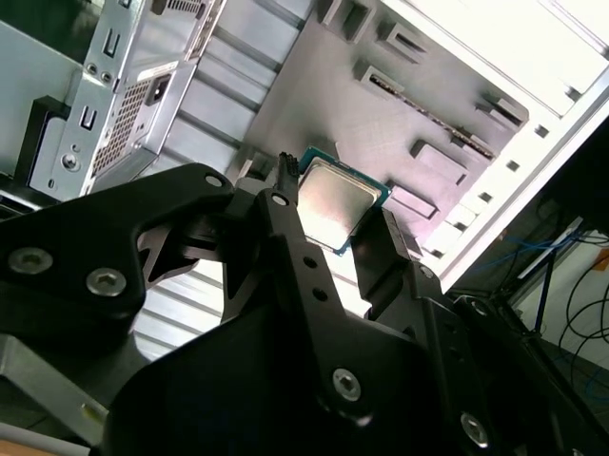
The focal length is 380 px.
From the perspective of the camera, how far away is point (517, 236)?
4.573 feet

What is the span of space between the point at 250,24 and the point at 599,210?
112.0 cm

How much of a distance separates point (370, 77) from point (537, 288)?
130.3cm

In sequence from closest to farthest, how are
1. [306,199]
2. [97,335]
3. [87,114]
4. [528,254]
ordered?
[97,335] → [306,199] → [87,114] → [528,254]

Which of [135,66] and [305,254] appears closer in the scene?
[305,254]

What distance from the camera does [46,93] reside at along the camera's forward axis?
186 millimetres

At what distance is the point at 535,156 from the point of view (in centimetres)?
37.2

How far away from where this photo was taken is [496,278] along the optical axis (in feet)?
4.854

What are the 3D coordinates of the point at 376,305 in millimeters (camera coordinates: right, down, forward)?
(26, 28, 132)

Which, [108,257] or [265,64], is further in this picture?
[265,64]

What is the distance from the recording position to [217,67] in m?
0.329

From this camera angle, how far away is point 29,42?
176 mm

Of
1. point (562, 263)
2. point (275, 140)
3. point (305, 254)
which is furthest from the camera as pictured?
point (562, 263)

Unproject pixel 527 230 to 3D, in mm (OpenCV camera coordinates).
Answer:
(828, 20, 1380)

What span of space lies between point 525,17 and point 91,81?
335mm

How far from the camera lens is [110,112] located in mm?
180

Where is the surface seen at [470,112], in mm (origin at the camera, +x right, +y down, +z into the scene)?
(153, -103, 344)

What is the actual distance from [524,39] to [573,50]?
0.047 metres

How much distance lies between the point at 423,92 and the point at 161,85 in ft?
0.735

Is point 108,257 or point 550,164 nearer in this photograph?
point 108,257

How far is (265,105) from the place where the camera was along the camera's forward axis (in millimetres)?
340

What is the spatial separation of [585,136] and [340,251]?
0.343 m

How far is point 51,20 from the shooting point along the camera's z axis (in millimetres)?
289
